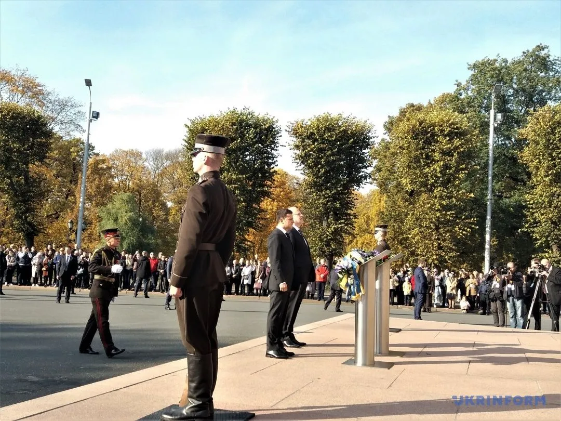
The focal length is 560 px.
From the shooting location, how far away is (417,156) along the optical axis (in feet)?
108

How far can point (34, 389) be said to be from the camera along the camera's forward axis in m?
5.76

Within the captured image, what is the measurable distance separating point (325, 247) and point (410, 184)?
6186 millimetres

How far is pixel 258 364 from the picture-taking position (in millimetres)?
7008

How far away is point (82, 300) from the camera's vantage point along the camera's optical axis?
18797mm

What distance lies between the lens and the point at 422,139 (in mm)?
32750

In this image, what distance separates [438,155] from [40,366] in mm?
28312

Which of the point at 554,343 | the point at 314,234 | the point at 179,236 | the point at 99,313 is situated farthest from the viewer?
the point at 314,234

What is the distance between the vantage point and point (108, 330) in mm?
7816

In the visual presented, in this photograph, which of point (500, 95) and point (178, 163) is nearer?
point (500, 95)

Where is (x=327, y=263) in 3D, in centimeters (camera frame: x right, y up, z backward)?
(273, -306, -3247)

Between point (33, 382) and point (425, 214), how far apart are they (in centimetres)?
2806

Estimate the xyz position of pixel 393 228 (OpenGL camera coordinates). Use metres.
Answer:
(7.48, -1.19, -37.06)

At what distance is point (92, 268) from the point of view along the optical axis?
7.99 meters

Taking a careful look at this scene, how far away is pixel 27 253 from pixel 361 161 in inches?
736

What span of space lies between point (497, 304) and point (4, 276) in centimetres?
2110

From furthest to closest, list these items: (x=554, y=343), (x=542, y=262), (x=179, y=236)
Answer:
(x=542, y=262), (x=554, y=343), (x=179, y=236)

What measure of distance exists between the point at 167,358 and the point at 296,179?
50.8 m

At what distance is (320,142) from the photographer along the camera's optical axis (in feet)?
107

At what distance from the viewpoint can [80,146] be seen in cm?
4712

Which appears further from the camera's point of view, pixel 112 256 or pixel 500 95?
pixel 500 95

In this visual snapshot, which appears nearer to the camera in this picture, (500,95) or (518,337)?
(518,337)

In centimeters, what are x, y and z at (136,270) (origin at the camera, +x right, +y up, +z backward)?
(-599, -248, -2334)
